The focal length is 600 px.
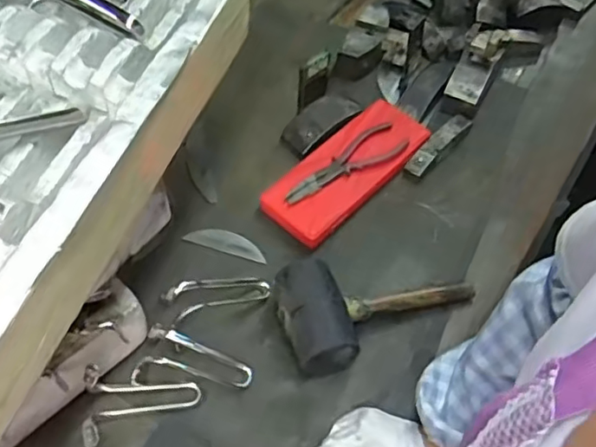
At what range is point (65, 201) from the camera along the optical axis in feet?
1.29

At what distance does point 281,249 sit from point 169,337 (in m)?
0.20

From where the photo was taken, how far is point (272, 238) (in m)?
0.79

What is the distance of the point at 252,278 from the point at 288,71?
0.42 m

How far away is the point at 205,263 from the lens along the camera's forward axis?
2.491 ft

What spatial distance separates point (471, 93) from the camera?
904 millimetres

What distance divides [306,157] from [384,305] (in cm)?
25.2

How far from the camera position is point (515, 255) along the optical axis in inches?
31.43

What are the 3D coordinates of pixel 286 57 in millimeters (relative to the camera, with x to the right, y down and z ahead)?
(-20, -278, 1007)

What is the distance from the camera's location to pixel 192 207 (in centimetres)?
79.0

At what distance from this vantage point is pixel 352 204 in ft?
2.64

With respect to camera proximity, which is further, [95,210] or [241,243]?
[241,243]

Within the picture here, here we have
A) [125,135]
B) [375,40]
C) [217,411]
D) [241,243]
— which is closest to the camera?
[125,135]

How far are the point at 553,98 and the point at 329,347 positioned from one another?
61.3 cm

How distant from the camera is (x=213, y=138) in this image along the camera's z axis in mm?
904

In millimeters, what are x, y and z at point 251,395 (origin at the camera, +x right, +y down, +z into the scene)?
(-51, 189, 661)

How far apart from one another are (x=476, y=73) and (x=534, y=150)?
14.6 centimetres

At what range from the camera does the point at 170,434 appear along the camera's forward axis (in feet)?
2.07

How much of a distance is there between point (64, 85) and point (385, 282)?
1.475 feet

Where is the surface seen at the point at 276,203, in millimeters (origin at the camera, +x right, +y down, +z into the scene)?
(-28, -27, 784)

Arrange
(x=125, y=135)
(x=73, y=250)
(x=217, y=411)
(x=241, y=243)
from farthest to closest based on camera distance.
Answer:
1. (x=241, y=243)
2. (x=217, y=411)
3. (x=125, y=135)
4. (x=73, y=250)

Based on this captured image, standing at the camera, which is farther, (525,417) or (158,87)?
(158,87)

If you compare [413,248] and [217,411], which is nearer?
[217,411]
